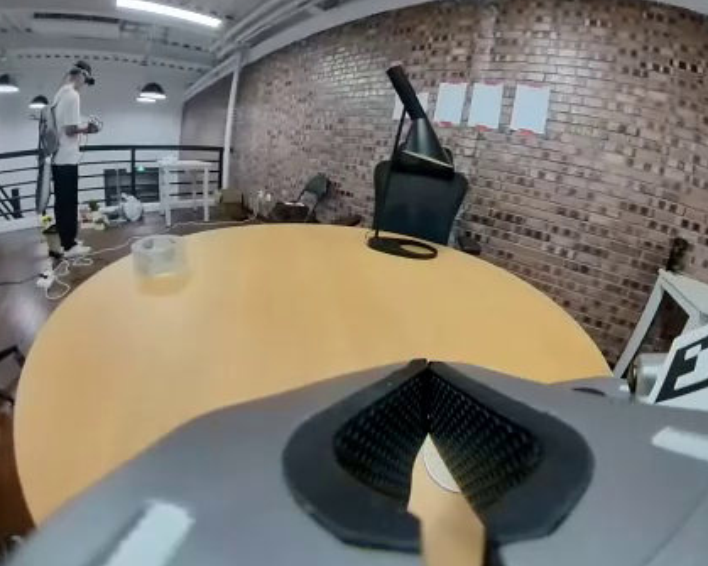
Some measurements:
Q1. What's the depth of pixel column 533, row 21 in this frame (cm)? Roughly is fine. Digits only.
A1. 82

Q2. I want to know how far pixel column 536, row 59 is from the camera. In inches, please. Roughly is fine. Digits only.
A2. 36

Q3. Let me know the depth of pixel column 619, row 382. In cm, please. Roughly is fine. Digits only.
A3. 12

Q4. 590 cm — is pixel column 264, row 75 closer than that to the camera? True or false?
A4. True

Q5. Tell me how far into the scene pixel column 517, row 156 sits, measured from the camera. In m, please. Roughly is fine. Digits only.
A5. 1.21

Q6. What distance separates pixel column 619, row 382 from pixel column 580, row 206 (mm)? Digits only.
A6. 1515

